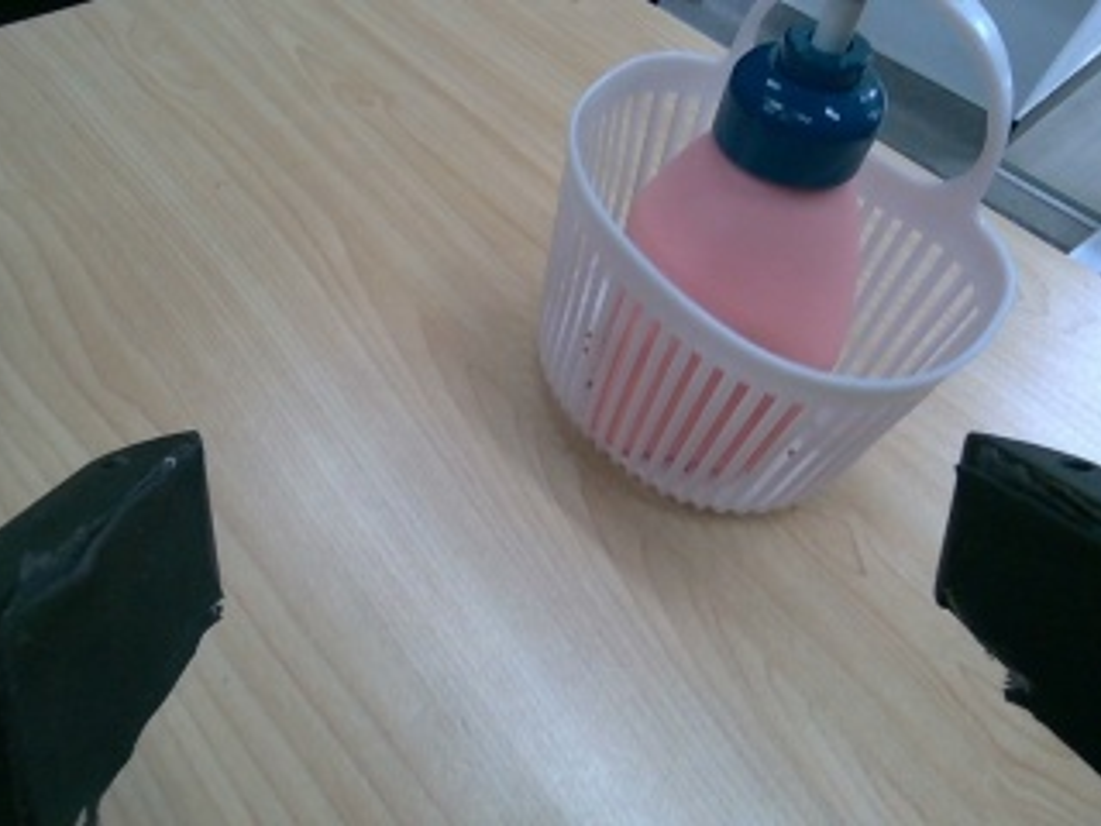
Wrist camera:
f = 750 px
Let's figure out how wide the blue cap is.
A. 19mm
B. 36mm
C. 10mm
D. 5mm
B

What depth does the camera see the blue cap at?
A. 364mm
B. 79mm
C. 170mm
C

Next, the distance between the pink bottle near (x=744, y=242) and the blue cap near (x=803, y=104).
A. 34mm
B. 19mm
A

